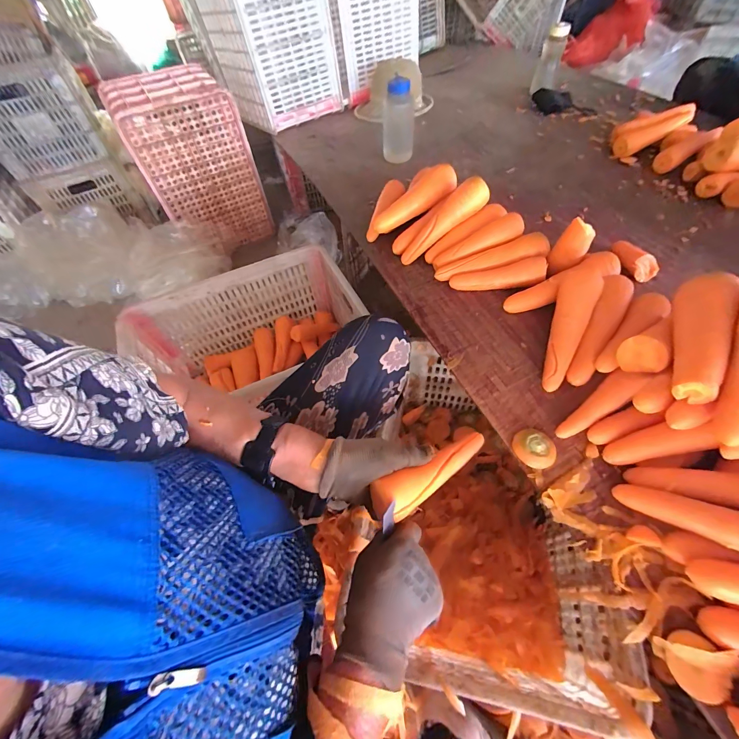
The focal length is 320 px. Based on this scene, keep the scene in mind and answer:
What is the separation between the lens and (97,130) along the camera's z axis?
1106mm

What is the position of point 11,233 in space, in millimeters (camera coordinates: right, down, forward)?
(-1181, -450, 1045)

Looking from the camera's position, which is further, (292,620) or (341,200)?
(341,200)

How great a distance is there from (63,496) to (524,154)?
116.2 centimetres

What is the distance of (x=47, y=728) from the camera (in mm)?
161

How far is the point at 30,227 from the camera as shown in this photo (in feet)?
3.397

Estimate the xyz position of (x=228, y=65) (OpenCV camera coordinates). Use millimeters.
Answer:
(-465, -1001, 1041)

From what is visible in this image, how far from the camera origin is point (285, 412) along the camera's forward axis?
0.430 m

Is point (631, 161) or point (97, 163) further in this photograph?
point (97, 163)

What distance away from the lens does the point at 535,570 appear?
0.578 meters

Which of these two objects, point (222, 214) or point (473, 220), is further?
point (222, 214)

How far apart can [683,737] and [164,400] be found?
0.889 metres

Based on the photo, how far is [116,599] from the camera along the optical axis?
0.614 feet

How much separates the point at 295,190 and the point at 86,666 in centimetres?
142.6

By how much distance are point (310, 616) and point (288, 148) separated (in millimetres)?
1206

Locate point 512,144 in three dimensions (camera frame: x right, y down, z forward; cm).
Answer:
(42.4, -66.6, 93.5)

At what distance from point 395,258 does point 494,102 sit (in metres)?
0.869

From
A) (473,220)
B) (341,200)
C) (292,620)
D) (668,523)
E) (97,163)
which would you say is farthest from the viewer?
(97,163)

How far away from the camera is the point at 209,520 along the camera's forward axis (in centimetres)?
26.4

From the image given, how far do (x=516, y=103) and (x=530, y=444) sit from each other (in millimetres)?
1195

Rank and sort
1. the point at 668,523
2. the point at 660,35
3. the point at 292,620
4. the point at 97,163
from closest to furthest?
the point at 292,620, the point at 668,523, the point at 97,163, the point at 660,35

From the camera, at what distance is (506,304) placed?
558 mm

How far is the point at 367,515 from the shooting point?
1.528ft
